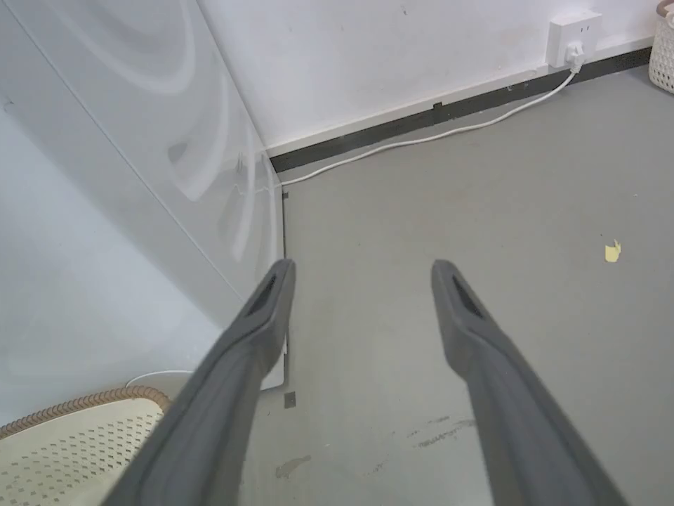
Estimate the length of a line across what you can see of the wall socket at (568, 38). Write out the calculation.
Real span ≈ 10.6 cm
Edges: (548, 36), (597, 42)
Span in the image = √((597 − 548)² + (42 − 36)²) = 49 px
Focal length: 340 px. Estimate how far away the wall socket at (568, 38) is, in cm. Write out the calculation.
Distance = focal length × real span / span in the image = 340 × 10.6 / 49 = 73.6 cm
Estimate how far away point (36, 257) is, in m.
0.236
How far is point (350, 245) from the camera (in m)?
0.628
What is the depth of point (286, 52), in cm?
64.7
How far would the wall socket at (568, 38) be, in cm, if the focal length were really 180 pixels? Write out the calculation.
Distance = focal length × real span / span in the image = 180 × 10.6 / 49 = 38.9 cm
